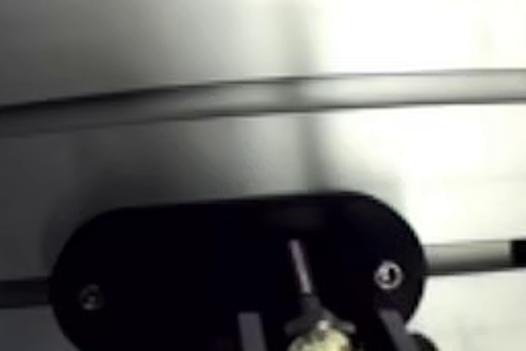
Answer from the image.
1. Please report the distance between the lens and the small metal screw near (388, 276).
8.3 inches.
